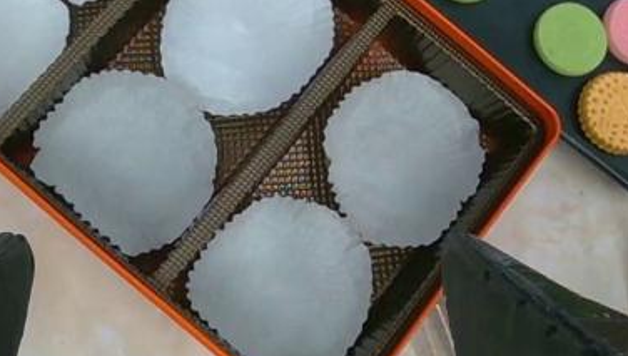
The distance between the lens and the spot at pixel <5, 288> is 13 cm.
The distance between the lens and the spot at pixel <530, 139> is 39 cm.
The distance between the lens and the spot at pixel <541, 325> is 10 cm.
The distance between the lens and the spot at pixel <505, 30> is 44 cm.
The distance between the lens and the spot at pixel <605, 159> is 42 cm.
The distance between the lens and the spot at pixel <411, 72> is 41 cm.
